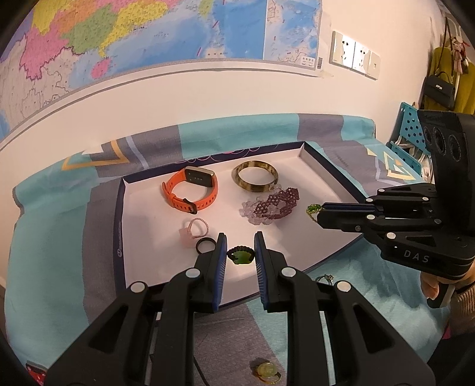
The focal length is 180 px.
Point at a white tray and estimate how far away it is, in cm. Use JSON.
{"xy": [156, 255], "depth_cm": 16.9}
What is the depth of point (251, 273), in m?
0.165
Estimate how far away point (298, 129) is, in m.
0.380
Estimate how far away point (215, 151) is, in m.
0.332
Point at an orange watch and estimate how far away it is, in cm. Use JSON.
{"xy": [198, 176], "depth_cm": 23.6}
